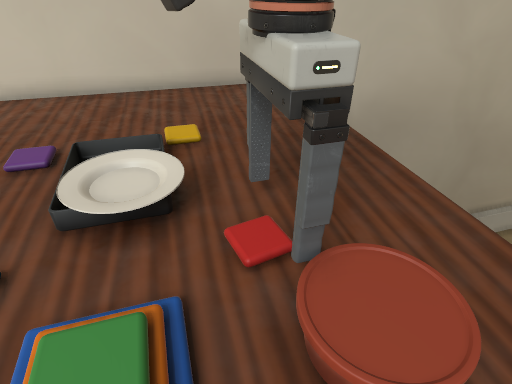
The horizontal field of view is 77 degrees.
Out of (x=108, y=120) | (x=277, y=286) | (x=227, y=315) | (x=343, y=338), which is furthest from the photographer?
(x=108, y=120)

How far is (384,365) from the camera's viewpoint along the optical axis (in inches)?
7.76

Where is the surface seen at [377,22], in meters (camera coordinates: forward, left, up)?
(0.877, -0.330, 0.460)

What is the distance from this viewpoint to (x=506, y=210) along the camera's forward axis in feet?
5.028

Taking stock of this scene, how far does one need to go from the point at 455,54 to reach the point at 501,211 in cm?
91.1

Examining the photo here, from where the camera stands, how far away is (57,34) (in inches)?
26.97

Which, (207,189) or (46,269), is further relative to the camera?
(207,189)

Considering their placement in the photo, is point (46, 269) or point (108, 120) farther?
point (108, 120)

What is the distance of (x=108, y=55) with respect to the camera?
0.733 metres

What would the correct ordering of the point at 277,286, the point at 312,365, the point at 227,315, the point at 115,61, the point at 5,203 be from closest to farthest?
1. the point at 312,365
2. the point at 227,315
3. the point at 277,286
4. the point at 5,203
5. the point at 115,61

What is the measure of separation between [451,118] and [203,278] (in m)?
1.174

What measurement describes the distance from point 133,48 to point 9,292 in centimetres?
61.5

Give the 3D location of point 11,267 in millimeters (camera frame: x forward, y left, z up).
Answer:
(320, 242, -75)

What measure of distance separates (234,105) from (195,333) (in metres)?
0.548

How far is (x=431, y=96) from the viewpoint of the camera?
106.9 cm

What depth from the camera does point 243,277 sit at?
31.4cm

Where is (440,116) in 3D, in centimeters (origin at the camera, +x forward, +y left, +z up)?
(112.9, -64.5, 26.4)

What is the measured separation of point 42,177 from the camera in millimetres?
458

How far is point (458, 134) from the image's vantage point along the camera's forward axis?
1204mm

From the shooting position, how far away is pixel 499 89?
1.141 meters

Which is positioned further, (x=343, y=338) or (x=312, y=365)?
(x=312, y=365)

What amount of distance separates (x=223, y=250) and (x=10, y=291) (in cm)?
19.8

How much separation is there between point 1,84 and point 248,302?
0.764 metres
